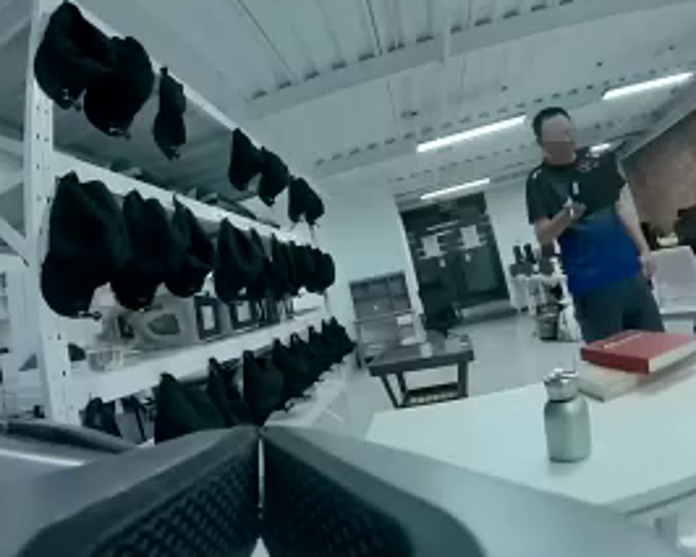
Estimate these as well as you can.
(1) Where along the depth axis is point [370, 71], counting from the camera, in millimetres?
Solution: Approximately 2834 millimetres.
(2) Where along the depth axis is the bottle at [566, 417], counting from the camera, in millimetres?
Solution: Approximately 579 millimetres.
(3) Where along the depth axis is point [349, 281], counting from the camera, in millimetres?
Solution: Approximately 5599 millimetres.
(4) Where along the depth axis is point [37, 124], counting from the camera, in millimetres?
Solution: Approximately 511 millimetres.
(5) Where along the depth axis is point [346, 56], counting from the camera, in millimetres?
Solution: Approximately 2771 millimetres.
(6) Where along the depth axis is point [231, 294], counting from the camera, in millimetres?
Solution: Approximately 1119 millimetres.
